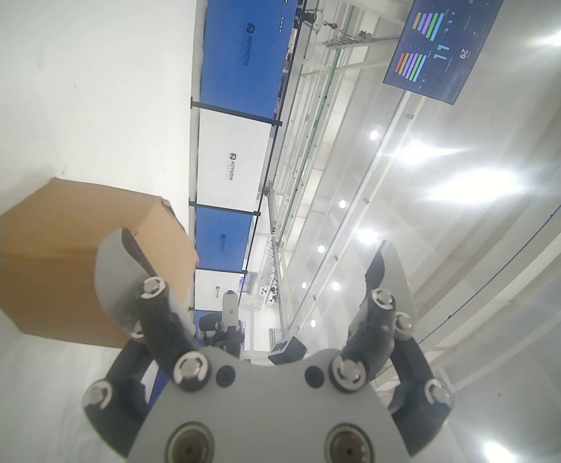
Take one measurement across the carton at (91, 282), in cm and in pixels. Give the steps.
Actual span ≈ 10.7 cm
Opposite edges: (81, 344), (107, 186)
Span in the image = √((107 - 81)² + (344 - 186)²) = 160 px
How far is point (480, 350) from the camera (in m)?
3.94
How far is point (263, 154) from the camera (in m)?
3.04
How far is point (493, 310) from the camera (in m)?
3.88
